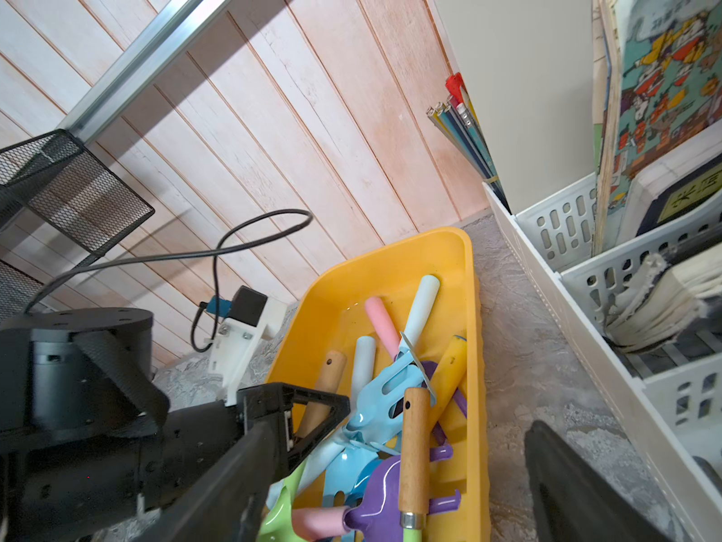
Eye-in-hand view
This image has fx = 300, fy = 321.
Flicking between left and right images of a stereo camera here, which would appear to jump more: the pink handle at column 376, row 311 or the wooden handle at column 415, row 435?
the wooden handle
In a camera coordinate system whose z axis points into the scene, would the pink handle at column 376, row 311 sit at a lower z than the wooden handle at column 415, row 435?
no
Which side of the photo, top or bottom, should a crop start from so that the wooden handle at column 415, row 435 disappears before the pink handle at column 376, row 311?
bottom
With y growing downward, would a filter keeping objects whose y is greater than the y of the wooden handle at column 415, row 435 keep the pink handle at column 376, row 311?
no
